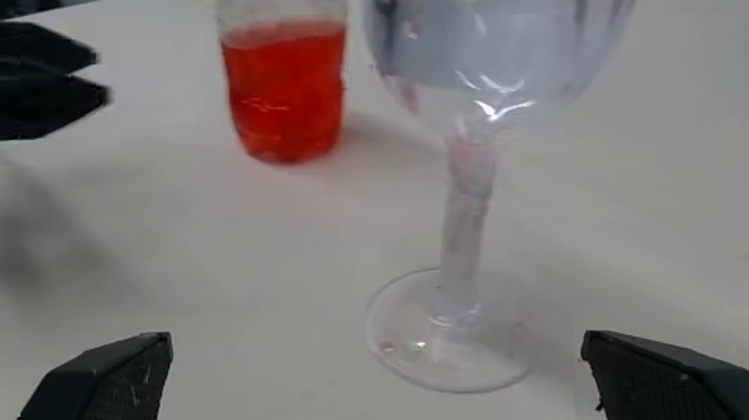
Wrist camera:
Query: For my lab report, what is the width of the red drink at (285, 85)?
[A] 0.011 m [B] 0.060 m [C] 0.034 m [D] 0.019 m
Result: [B] 0.060 m
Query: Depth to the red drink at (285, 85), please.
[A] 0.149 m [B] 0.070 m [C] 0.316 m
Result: [C] 0.316 m
